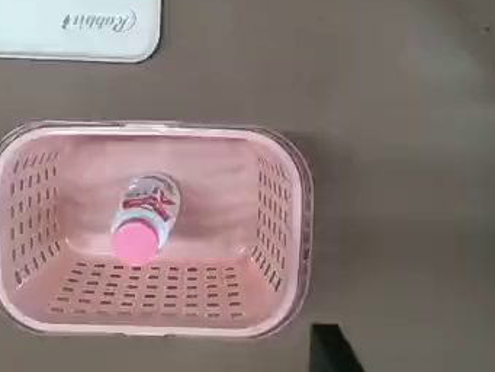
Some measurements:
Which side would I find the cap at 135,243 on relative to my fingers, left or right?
Confirmed: left.
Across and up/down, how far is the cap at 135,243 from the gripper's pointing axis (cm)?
Move 3.3 cm left and 7.0 cm down.
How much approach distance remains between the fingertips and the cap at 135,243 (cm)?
31.6 cm from the fingertips.
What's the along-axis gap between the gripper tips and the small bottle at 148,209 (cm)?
35.3 cm forward.
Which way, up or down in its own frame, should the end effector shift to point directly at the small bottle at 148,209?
You'd move down.
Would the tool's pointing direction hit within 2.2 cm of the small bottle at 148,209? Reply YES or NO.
NO
